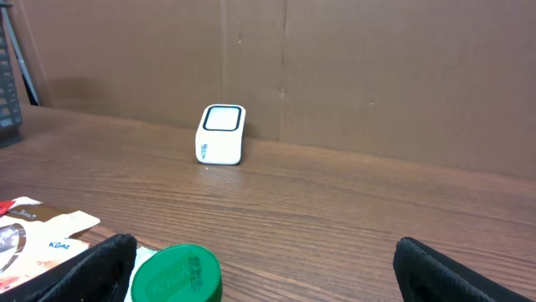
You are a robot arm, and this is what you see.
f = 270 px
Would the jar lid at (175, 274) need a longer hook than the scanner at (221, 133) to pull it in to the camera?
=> No
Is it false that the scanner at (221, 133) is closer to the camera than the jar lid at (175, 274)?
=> Yes
